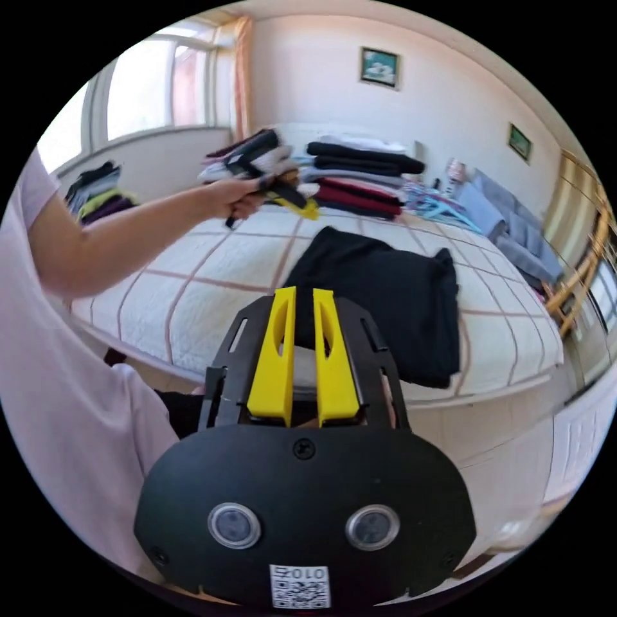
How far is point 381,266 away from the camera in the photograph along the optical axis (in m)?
0.295

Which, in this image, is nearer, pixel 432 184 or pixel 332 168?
pixel 332 168

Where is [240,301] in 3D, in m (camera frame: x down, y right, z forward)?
(-0.026, -0.120, 0.305)

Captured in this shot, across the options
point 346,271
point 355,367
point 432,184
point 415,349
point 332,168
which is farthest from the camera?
point 432,184

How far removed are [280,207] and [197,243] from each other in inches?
13.09

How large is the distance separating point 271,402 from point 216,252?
449mm

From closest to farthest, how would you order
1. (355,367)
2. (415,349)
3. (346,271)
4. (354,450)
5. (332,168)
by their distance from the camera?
(354,450) → (355,367) → (415,349) → (346,271) → (332,168)

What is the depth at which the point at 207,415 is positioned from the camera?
0.057 meters

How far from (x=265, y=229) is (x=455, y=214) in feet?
3.348

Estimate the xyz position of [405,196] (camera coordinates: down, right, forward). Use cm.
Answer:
(-40.0, 32.5, 47.4)

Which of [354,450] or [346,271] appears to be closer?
[354,450]

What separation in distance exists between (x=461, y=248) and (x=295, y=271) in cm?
65.6

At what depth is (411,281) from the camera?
10.68 inches

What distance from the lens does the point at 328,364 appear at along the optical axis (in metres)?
0.076

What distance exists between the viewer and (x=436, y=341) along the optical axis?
23.2 centimetres

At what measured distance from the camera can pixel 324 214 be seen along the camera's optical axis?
1.846 ft

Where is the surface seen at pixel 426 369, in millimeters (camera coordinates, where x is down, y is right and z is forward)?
(75, 168, 217)

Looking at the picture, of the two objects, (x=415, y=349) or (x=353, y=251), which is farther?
(x=353, y=251)

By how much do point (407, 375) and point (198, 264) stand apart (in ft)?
1.564

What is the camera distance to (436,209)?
28.03 inches

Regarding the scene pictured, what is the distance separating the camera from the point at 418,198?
2.453 feet

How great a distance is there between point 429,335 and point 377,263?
0.151 m

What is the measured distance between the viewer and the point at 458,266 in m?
0.412
